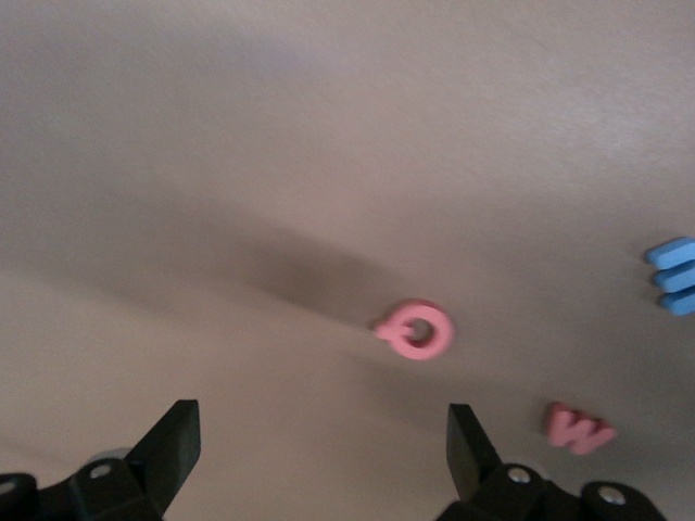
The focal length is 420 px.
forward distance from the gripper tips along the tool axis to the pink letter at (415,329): 0.066 metres
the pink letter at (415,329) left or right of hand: right
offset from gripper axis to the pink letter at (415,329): 0.045 metres to the right; 0.022 metres up
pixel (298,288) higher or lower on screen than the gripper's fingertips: higher
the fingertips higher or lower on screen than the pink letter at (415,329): lower
